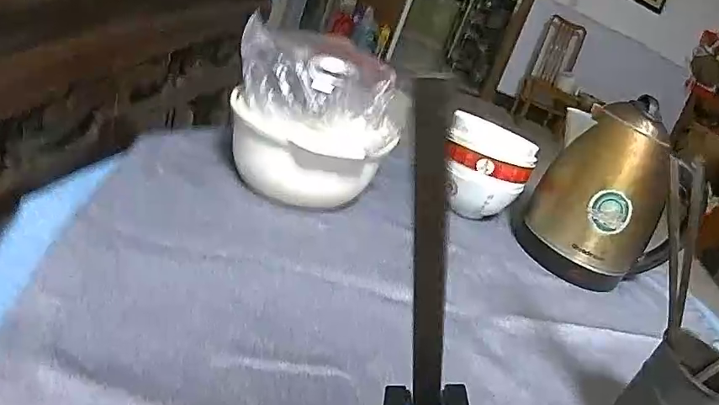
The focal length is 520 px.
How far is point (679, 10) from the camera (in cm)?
394.8
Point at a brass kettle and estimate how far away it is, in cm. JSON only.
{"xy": [587, 223], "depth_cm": 56.0}
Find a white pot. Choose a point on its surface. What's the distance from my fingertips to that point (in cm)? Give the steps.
Where the fingertips would meet: pixel (414, 402), depth ≈ 13.1 cm
White pot: pixel (274, 166), depth ≈ 46.9 cm
Forward = object depth - fingertip depth = 46.9 - 13.1 = 33.8 cm
Right of the fingertips ≈ -13.2 cm
Down from the fingertips ≈ -13.0 cm
Total distance = sqrt(forward^2 + right^2 + down^2) = sqrt(33.8^2 + (-13.2)^2 + (-13.0)^2) = 38.5 cm
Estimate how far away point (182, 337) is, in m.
0.320
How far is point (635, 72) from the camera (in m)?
4.298
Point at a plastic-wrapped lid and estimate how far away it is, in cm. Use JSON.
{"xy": [330, 98], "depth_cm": 44.2}
